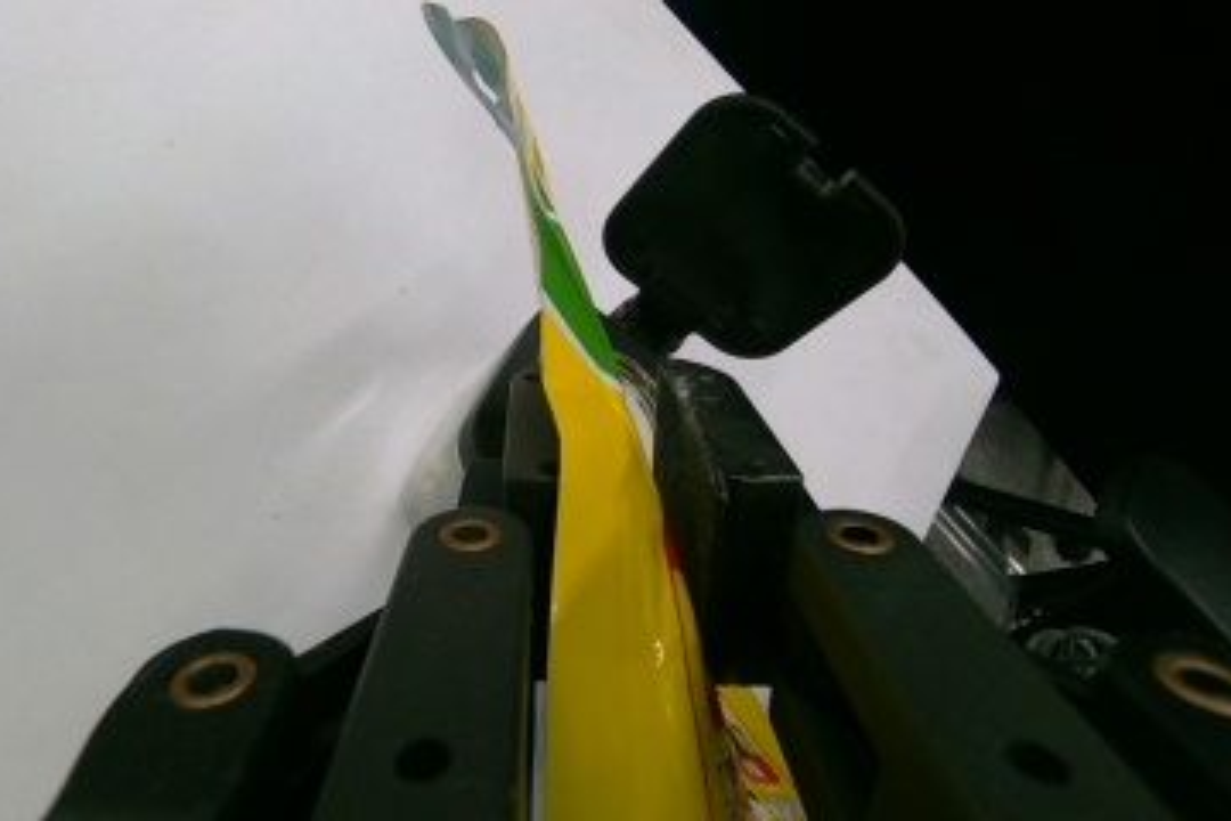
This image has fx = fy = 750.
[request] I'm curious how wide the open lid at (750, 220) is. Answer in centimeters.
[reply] 7.3
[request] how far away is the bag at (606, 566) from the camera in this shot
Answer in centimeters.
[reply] 8.4
